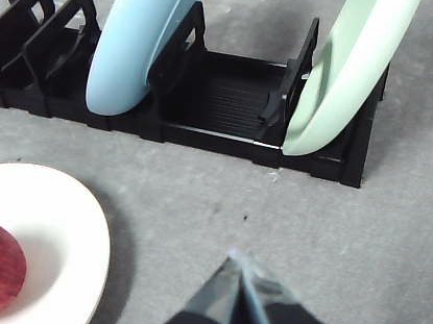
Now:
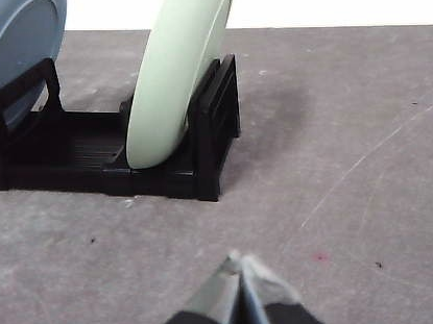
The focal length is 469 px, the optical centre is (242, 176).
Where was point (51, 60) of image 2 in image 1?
[201, 3]
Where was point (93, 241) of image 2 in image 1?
[246, 218]
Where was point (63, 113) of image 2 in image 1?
[206, 52]
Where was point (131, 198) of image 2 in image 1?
[276, 171]
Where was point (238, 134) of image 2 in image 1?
[382, 98]
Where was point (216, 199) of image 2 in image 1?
[358, 185]
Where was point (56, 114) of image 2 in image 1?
[200, 54]
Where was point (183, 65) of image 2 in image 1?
[365, 97]
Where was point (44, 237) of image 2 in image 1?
[202, 206]
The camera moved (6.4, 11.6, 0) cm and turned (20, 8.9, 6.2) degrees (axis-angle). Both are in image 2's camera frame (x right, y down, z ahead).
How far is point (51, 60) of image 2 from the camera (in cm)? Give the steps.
In image 1: (201, 3)
Lens distortion: small
Without the rotation = (201, 3) rotated by (-20, -8.9, -6.2) degrees = (121, 181)
Disparity in y = 181 - 60 = 121 px
Pixels from centre = 181 - 176 = 5 px
Depth = (focal length · move down - pixels from centre · move ahead) / disparity = (469 · 11.6 - 5 · 0) / 121 = (5440.4 - 0) / 121 = 5440.4 / 121 = 45.0 cm
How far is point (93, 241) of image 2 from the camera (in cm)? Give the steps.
In image 1: (246, 218)
Lens distortion: small
Without the rotation = (246, 218) rotated by (-20, -8.9, -6.2) degrees = (183, 401)
Disparity in y = 401 - 241 = 160 px
Pixels from centre = 401 - 176 = 225 px
Depth = (focal length · move down - pixels from centre · move ahead) / disparity = (469 · 11.6 - 225 · 0) / 160 = (5440.4 - 0) / 160 = 5440.4 / 160 = 34.0 cm
